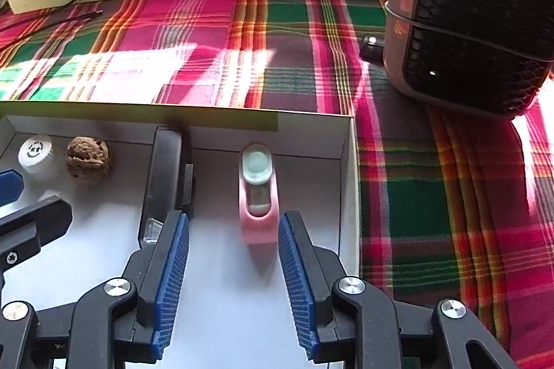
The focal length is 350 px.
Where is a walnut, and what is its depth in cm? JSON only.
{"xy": [88, 158], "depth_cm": 17.9}
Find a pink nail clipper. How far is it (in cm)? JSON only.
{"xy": [258, 201], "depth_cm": 15.6}
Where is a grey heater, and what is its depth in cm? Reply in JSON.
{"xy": [479, 5], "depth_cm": 13.8}
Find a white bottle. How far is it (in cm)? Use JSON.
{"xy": [37, 155], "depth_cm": 19.3}
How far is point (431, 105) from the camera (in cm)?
20.6
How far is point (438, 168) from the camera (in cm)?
17.7
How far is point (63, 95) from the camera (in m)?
0.258
